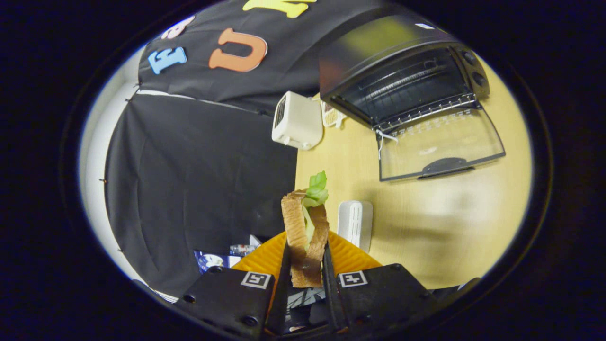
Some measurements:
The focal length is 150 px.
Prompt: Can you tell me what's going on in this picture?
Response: A gripper holds up a piece of bread with something green and leafy over a light wooden surface, with an open toaster oven nearby and colourful letters on black fabric.

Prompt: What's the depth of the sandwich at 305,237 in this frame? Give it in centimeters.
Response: 10.8

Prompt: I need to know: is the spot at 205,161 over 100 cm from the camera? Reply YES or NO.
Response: NO.

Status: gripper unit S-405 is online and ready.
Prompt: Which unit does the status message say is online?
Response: S-405

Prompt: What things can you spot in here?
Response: Gripper, bread with a green leaf, open toaster oven, white objects, colourful letters, black fabric, wooden surface

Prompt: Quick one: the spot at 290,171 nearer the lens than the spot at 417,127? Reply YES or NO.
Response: NO.

